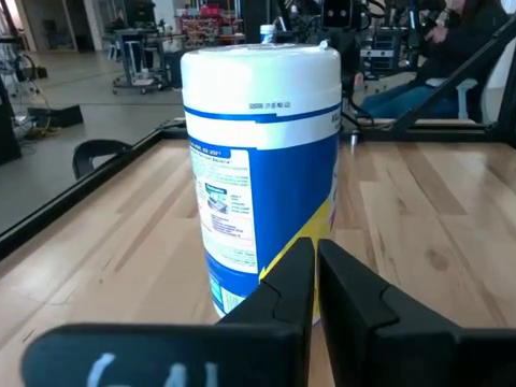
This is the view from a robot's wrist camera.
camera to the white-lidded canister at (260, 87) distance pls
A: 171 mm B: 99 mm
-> A: 171 mm
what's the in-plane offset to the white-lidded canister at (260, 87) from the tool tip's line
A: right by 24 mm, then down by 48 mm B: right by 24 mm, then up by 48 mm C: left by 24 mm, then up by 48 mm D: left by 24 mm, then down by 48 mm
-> C: left by 24 mm, then up by 48 mm
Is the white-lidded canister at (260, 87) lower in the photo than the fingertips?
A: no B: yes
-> A: no
